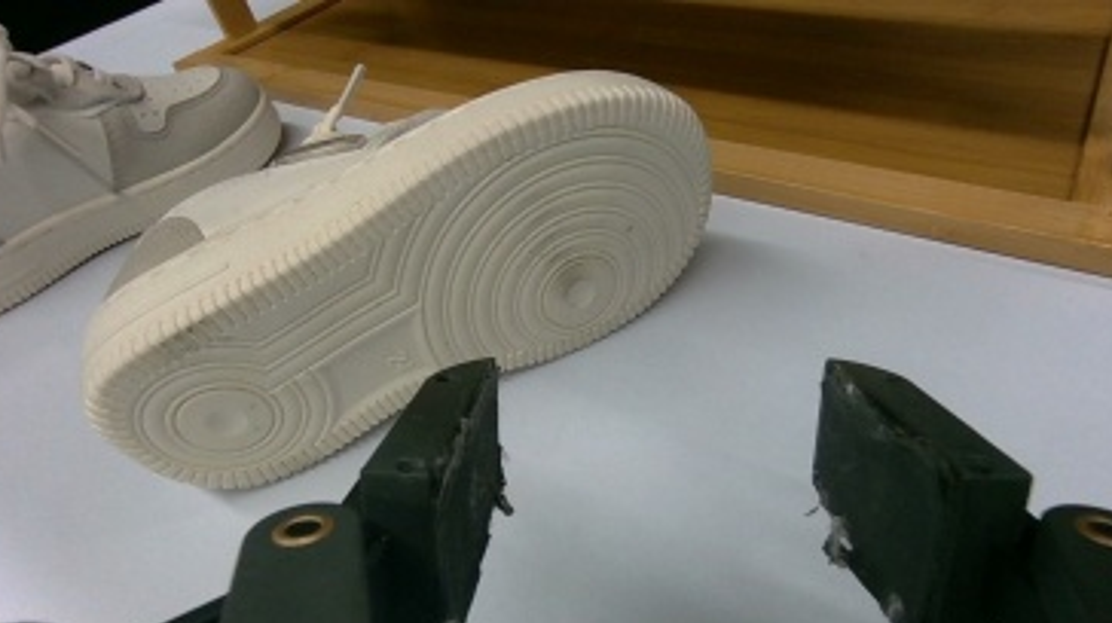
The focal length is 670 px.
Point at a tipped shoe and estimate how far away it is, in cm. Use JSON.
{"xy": [395, 261], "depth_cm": 15.1}
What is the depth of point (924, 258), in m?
0.20
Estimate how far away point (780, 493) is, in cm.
15.7
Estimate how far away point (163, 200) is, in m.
0.27
